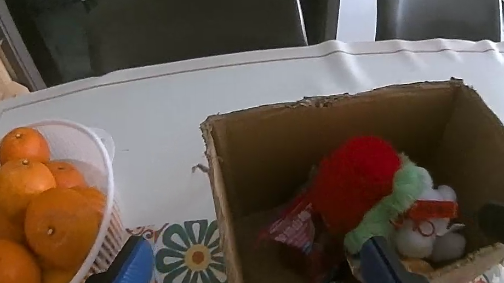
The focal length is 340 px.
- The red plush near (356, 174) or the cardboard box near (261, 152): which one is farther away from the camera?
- the cardboard box
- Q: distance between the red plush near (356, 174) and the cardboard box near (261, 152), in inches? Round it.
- approx. 3 inches
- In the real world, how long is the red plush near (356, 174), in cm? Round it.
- approx. 7 centimeters
